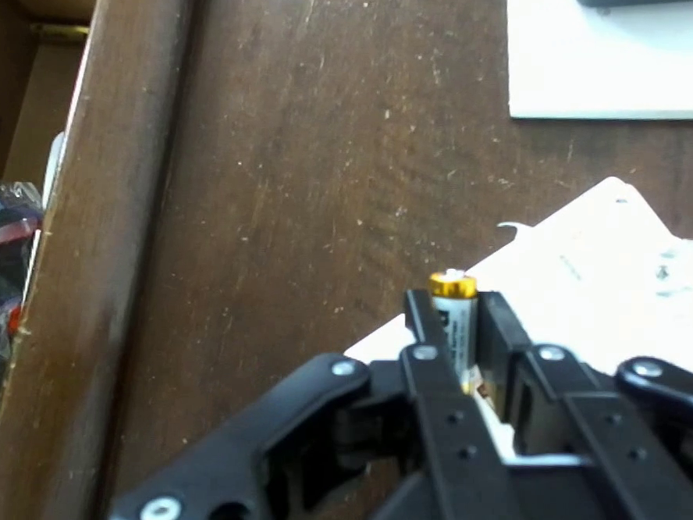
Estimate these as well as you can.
> The battery at pixel x=460, y=329 is it farther from camera than pixel x=124, y=67? Write 1 for yes and 0 for no.
0
> How much more distant than pixel x=258, y=32 is pixel x=12, y=57 (mm)?
108
> Which is nearer to us in this shot, pixel x=691, y=126 or pixel x=492, y=382?
pixel x=492, y=382
> how far is it the battery at pixel x=460, y=329 to pixel x=582, y=125
Give it in mm.
132
> Camera-to-pixel x=425, y=515 range (mm)?
83
> I'd like the distance from the camera to pixel x=582, y=125. Give it in mm.
244
> Judging from the image, how far is pixel x=691, y=126 from pixel x=258, y=32 (mm)?
192
